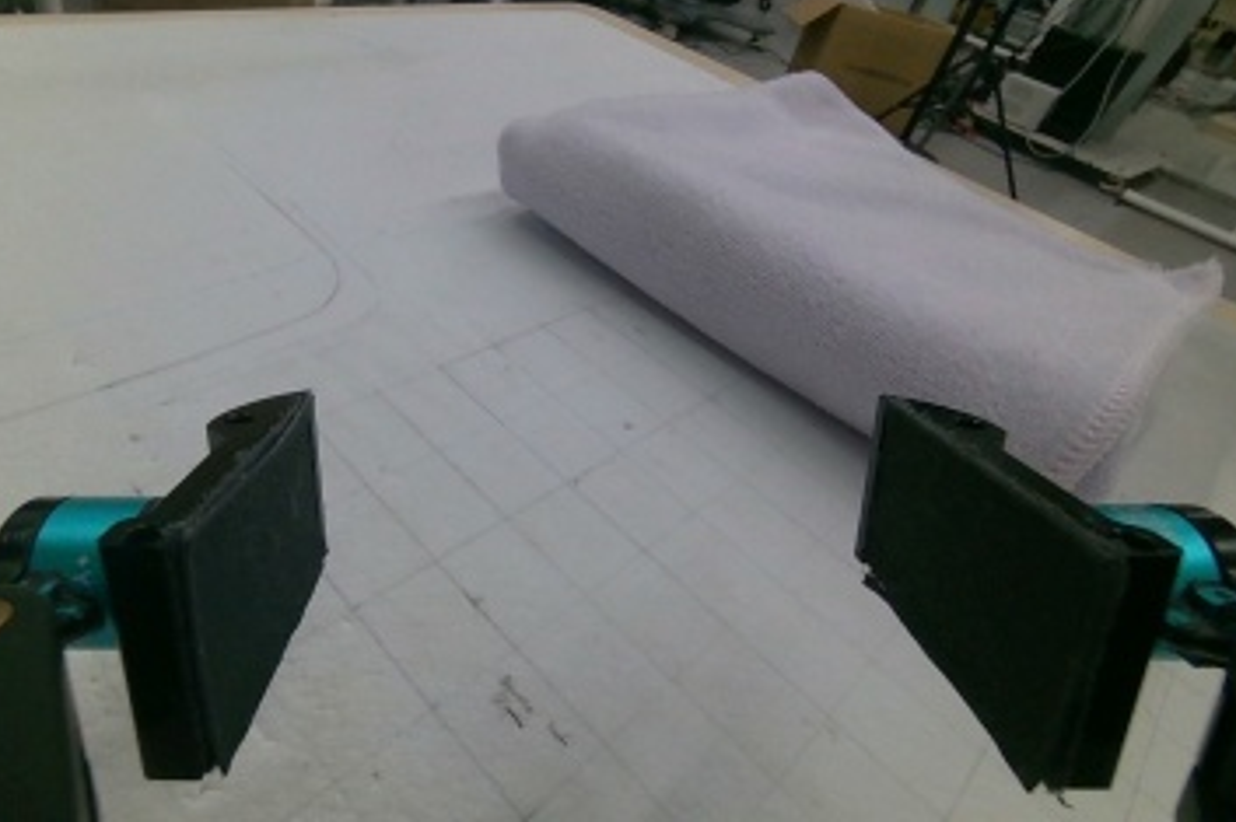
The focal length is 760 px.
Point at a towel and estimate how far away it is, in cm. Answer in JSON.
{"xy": [880, 285], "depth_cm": 19.8}
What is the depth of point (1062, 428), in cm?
16.8
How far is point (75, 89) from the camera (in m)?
0.28
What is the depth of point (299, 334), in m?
0.20
